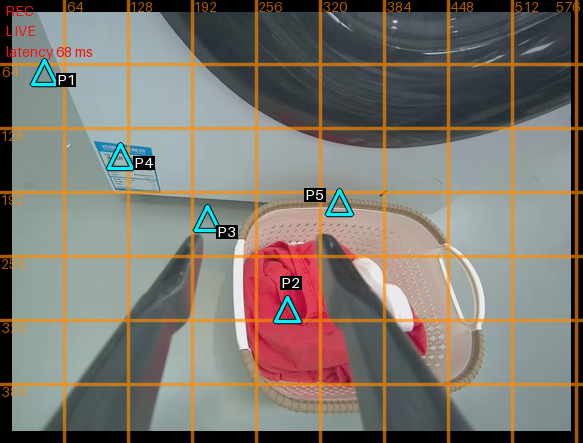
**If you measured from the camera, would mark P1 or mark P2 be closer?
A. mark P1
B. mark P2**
B

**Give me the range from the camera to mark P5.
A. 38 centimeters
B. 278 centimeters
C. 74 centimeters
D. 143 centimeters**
A

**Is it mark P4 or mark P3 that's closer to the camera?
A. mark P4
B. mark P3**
A

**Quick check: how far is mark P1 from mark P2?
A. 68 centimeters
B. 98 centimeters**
A

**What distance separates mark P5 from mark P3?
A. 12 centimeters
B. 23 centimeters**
B

